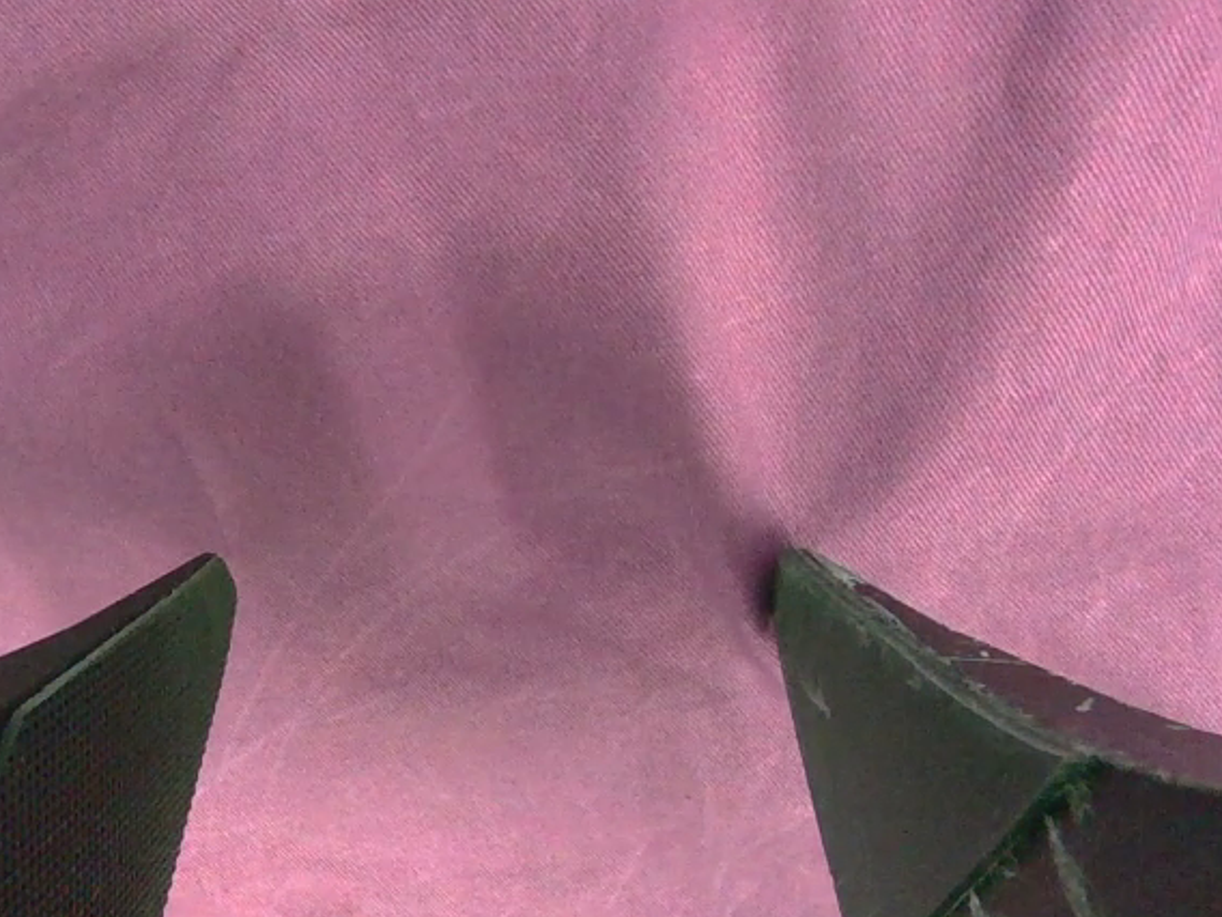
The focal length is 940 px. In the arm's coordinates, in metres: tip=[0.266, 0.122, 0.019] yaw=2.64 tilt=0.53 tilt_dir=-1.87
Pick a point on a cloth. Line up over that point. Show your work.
Cloth: pixel (482, 276)
Spot straight below the gripper: (497, 554)
Error right in the picture ~ -0.003 m
Error up in the picture ~ 0.046 m
Picture right, in the arm's axes = (cos(yaw), sin(yaw)) = (cos(2.64), sin(2.64)) = (-0.877, 0.481)
Picture up, in the arm's axes = (-sin(yaw), cos(yaw)) = (-0.481, -0.877)
Move = error right * picture right + error up * picture up = -0.003 * (-0.877, 0.481) + 0.046 * (-0.481, -0.877) = (-0.019, -0.042) m
Target = tip + move = (0.266, 0.122) + (-0.019, -0.042) = (0.247, 0.080) m
Distance to move = sqrt((-0.019)**2 + (-0.042)**2) = 0.046 m
Lined up before the move (within 0.02 m)? 0.046 >= 0.02, so no
